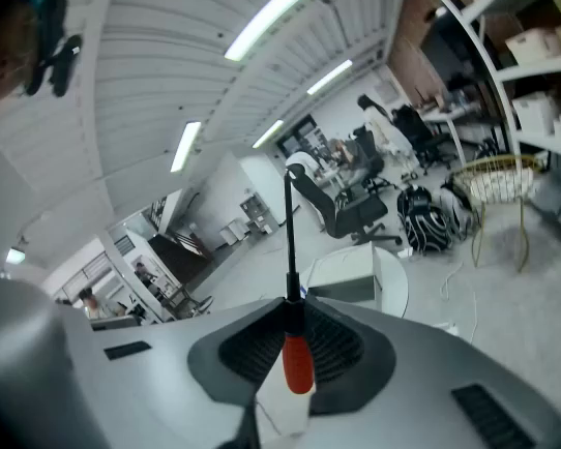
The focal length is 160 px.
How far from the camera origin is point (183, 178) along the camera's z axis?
11.806 ft

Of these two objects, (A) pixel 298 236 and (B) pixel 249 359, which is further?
(A) pixel 298 236

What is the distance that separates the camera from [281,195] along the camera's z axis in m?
4.897

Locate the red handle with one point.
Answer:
[298, 365]

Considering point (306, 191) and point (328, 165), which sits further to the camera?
point (328, 165)

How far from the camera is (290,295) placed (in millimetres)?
106

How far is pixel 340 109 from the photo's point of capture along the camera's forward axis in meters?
3.728

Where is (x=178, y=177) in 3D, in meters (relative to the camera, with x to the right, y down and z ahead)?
(-2.547, -1.142, 3.492)

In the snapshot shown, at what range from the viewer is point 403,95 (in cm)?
274.3

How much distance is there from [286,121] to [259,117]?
41.59 inches

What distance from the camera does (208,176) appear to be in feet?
15.263

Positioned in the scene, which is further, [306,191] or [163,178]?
[163,178]

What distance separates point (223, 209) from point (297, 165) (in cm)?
422.7

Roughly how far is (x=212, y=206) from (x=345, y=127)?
4945 millimetres

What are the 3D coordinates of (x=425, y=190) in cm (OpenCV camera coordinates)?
(128.4, -29.7, 103.4)

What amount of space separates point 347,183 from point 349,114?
3.065 meters

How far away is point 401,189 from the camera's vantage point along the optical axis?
192.1 centimetres

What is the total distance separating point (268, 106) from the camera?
3.233 m
